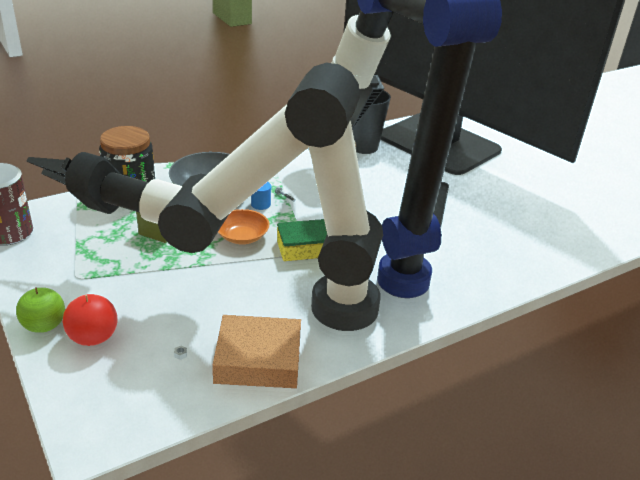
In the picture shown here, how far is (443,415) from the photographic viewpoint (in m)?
1.931

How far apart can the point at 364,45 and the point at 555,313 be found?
1.514m

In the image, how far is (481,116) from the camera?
136.1cm

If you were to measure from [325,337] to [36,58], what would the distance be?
3360mm

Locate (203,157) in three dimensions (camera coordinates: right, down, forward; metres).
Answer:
(-0.214, -0.152, 1.294)

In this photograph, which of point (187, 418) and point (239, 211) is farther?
point (239, 211)

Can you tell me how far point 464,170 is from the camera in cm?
136.5

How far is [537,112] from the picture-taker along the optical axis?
127.1cm

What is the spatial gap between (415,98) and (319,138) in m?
2.905

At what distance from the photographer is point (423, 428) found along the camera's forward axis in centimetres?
189.0

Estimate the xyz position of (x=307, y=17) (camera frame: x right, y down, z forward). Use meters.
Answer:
(-0.081, -1.440, 4.562)

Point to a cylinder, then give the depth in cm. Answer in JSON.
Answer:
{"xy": [262, 197], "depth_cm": 120.8}

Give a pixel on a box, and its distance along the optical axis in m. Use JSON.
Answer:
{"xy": [257, 351], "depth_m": 0.900}

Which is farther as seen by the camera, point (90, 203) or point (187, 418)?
point (90, 203)

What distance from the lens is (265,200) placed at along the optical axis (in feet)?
3.983

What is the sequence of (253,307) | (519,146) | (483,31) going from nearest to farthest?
1. (483,31)
2. (253,307)
3. (519,146)

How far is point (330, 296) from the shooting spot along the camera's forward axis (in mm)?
991

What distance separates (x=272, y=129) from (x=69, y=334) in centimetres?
37.3

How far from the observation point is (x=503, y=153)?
57.10 inches
